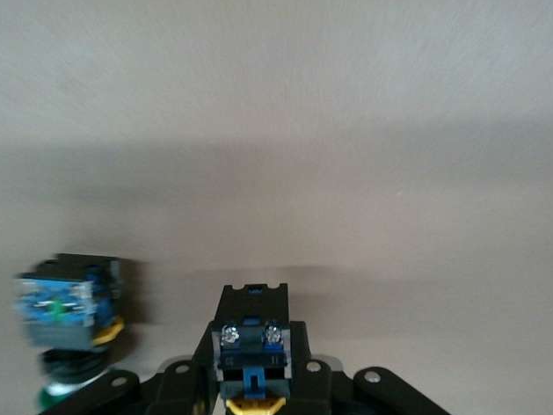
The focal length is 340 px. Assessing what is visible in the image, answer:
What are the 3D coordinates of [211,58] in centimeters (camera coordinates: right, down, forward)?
(-2.9, -6.7, 15.3)

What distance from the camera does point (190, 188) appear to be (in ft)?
0.56

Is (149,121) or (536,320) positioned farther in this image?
(536,320)

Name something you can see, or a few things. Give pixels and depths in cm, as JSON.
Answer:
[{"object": "green-capped button", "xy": [69, 318], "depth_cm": 16.3}]

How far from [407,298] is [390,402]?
0.10 meters

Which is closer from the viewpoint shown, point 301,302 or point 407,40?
point 407,40

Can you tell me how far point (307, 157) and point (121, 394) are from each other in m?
0.12

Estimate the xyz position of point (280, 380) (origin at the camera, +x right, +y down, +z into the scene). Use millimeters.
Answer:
(1, 67, 130)

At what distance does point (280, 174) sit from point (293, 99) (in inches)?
1.39

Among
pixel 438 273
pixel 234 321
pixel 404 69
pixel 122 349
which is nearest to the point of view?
pixel 234 321

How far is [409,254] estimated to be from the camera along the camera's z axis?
17.8 centimetres

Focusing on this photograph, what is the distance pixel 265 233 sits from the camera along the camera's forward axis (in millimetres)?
177

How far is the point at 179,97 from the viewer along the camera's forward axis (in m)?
0.16

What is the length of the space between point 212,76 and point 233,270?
97mm

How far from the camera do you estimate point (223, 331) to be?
129mm

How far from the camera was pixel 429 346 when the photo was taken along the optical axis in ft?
0.64

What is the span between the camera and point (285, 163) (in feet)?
0.54

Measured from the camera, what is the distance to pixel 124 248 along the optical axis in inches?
7.15
